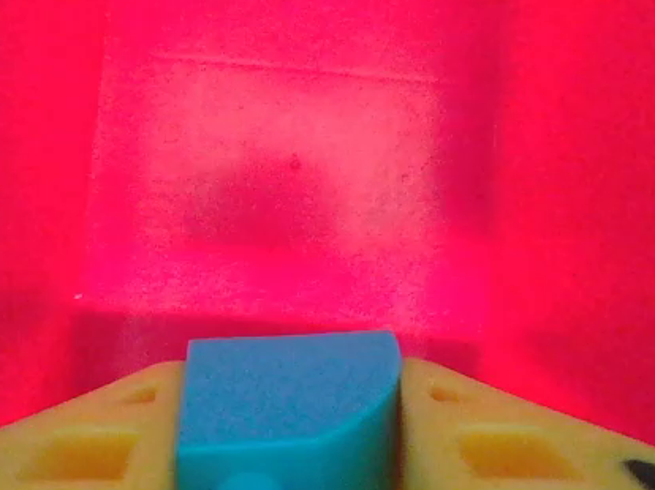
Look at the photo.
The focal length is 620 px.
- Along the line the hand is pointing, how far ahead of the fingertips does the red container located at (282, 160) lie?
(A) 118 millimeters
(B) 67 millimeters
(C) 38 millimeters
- B
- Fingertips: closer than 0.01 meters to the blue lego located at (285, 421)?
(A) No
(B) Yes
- A
